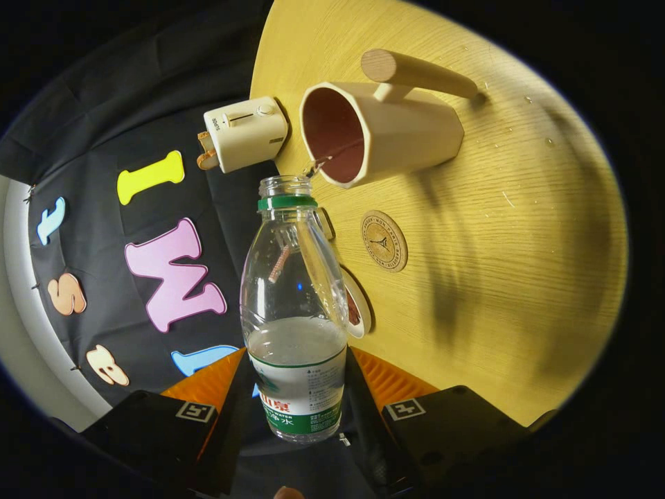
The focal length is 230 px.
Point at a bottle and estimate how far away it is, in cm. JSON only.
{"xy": [294, 309], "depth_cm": 10.3}
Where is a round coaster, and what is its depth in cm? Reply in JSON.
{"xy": [381, 233], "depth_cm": 29.4}
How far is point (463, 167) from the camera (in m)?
0.141
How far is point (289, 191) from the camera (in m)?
0.106
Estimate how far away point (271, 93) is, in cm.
40.5
